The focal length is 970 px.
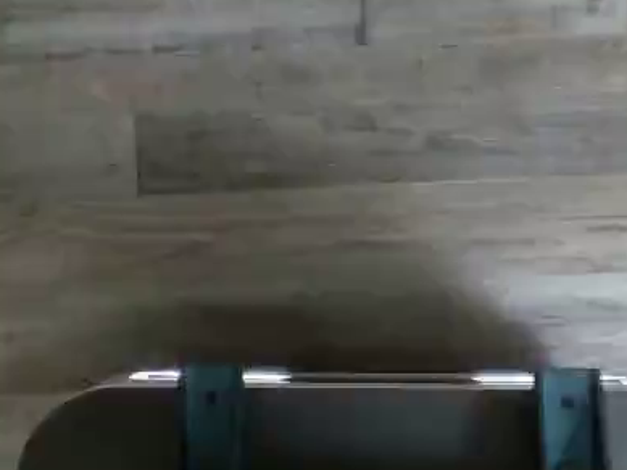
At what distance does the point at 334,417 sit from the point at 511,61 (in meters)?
0.48

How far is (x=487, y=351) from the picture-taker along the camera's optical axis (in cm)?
98.1

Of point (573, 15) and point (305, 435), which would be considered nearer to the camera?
point (305, 435)

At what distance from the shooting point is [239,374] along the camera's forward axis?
643 millimetres

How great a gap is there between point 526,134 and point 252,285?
1.042ft

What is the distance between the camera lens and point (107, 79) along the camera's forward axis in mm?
999

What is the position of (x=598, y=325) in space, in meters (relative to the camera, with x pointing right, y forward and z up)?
(0.287, 0.980, -0.092)

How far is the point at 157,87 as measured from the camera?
997 millimetres

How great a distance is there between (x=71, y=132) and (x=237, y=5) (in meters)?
0.21

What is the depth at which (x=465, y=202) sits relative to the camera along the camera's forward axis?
0.98m

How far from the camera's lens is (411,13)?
0.99 m

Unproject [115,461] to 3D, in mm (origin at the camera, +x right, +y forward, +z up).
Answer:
(-135, 662, -154)

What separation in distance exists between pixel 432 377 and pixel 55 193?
0.48 m

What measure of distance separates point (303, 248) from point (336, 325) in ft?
0.28

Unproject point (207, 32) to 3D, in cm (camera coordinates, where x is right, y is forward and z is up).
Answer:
(-10.9, 99.6, 20.7)

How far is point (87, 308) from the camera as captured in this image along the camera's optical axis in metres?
1.00

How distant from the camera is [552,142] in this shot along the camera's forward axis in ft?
3.23

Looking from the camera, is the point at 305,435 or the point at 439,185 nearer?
the point at 305,435

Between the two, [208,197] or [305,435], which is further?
[208,197]

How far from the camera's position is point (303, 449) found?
2.155 ft

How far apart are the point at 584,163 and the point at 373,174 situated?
21.3 centimetres
